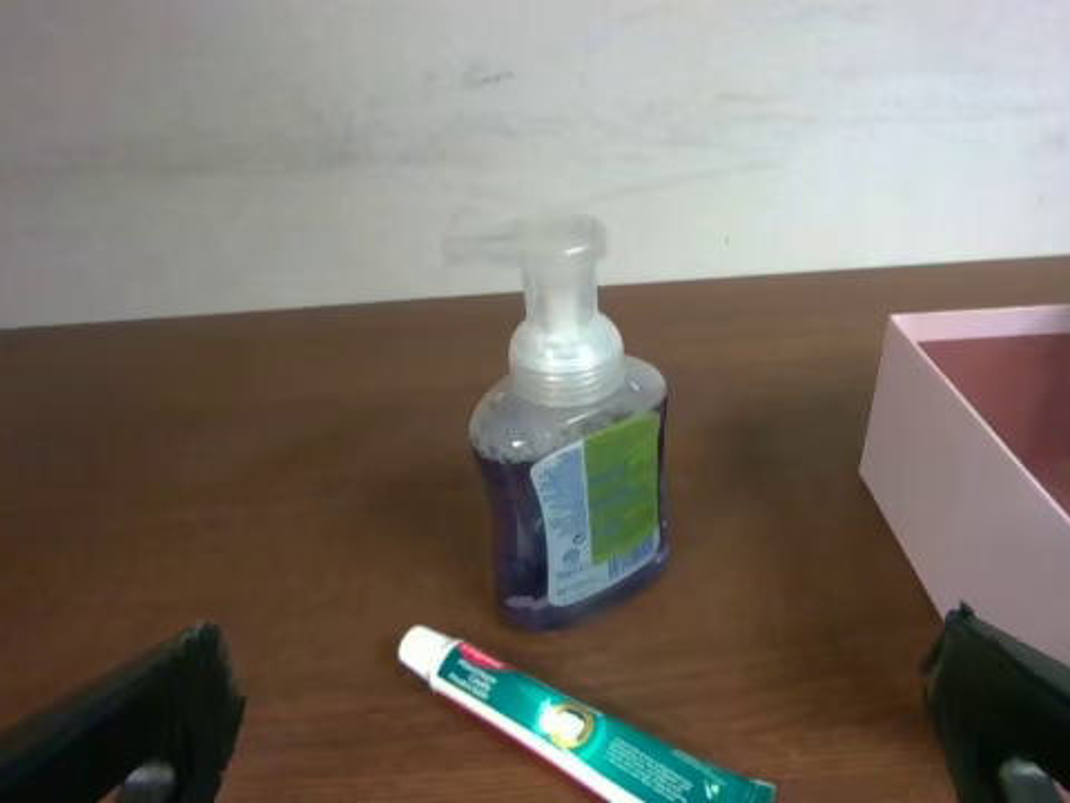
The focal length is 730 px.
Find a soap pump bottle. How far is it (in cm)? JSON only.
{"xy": [571, 415], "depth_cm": 25.6}
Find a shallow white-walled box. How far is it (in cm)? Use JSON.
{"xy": [1013, 549], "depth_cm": 24.3}
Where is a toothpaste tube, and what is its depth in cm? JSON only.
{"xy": [611, 757], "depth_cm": 24.1}
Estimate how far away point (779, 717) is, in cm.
26.7
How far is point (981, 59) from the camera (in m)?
0.539
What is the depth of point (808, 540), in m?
0.345
